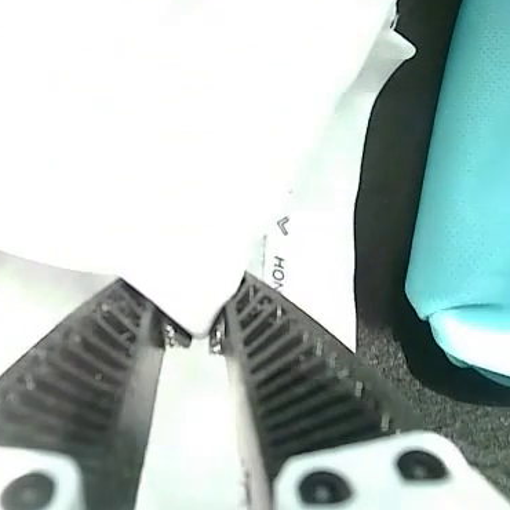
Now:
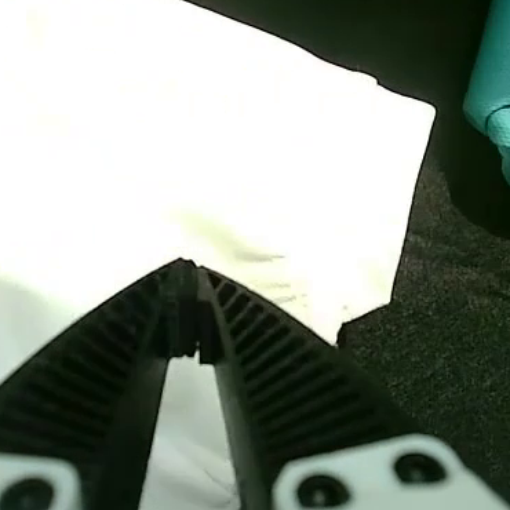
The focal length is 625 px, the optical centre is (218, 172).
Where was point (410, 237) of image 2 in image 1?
hidden
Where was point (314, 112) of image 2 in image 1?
hidden
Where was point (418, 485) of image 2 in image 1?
on the gripper
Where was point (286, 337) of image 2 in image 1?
on the gripper
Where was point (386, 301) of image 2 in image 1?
hidden
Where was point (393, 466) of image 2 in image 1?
on the gripper
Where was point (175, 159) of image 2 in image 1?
hidden
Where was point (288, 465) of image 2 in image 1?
on the gripper
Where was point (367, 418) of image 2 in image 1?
on the gripper
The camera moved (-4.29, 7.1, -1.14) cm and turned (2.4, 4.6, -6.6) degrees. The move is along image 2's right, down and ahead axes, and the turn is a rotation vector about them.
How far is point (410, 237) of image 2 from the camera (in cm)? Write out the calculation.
Match in image 1: hidden, so can't triangulate
Depth ≈ 21.8 cm
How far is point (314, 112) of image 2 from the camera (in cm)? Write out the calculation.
Match in image 1: hidden, so can't triangulate
Depth ≈ 21.3 cm
